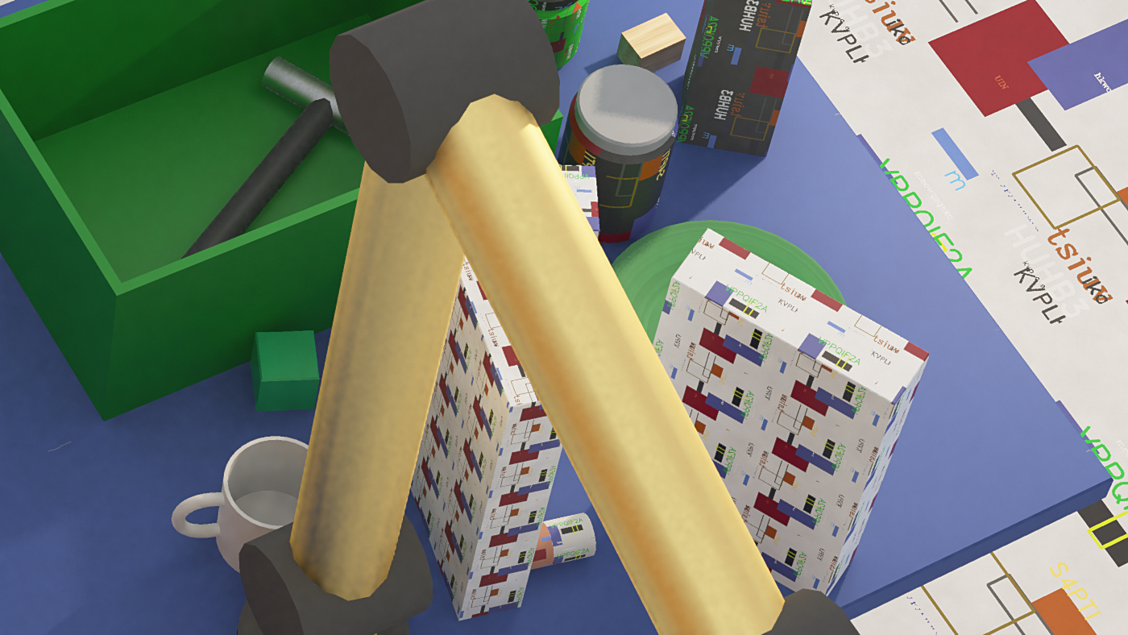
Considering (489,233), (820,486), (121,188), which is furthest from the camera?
(121,188)

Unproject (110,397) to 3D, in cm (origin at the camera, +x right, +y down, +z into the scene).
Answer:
(-33.9, 6.0, 339.6)

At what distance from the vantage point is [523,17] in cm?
270.7

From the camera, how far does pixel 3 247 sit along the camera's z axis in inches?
136.98

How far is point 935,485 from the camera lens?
3.493m

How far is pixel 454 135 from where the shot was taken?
2.689 metres

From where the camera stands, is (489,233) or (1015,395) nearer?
(489,233)

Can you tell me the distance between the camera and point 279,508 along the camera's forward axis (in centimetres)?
339.4

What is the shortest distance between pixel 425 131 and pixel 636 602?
79.8 cm

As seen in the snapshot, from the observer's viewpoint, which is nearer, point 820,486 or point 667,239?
point 820,486

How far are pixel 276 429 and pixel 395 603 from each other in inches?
10.64

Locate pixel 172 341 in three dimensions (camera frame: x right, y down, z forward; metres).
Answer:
(-0.292, 0.018, 3.378)

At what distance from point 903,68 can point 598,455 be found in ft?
6.460

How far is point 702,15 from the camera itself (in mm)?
3587

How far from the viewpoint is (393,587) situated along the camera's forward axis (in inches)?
126.30

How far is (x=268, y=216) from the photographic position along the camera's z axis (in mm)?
3542

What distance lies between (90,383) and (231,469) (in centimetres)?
15.0
